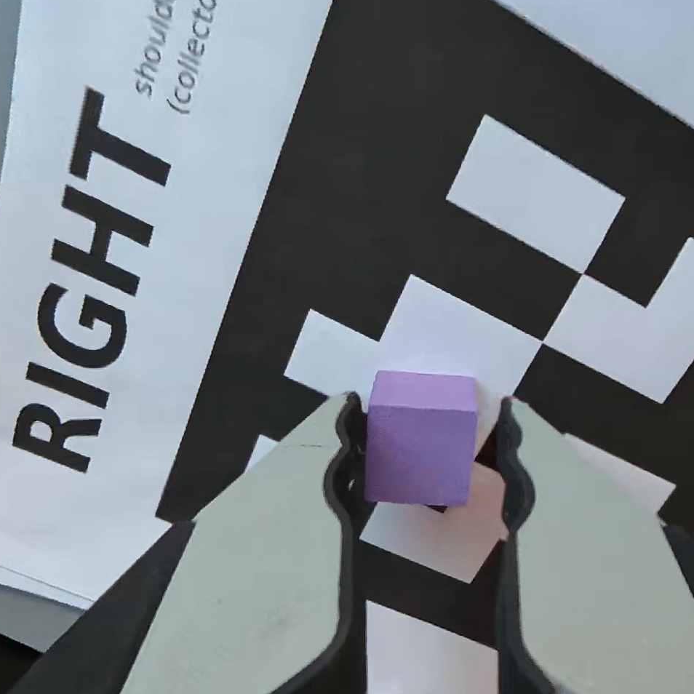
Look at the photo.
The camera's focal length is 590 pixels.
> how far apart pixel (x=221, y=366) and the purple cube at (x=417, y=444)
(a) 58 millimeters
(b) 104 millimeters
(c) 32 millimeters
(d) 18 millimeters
(a)
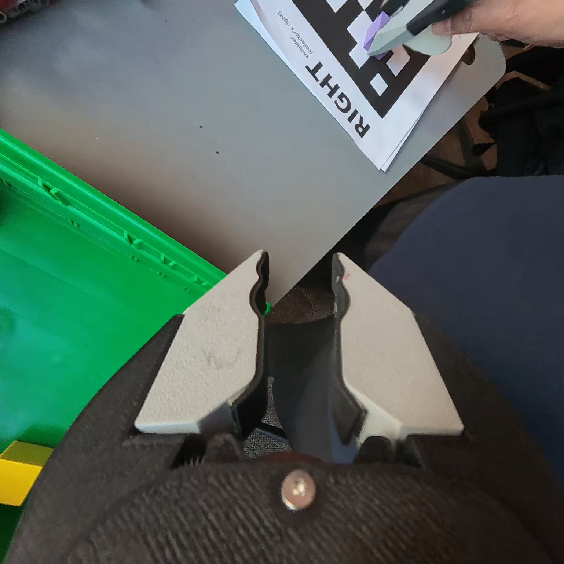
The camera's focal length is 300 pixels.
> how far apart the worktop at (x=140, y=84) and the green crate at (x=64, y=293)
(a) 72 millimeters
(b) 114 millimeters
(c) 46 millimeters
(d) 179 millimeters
(d)
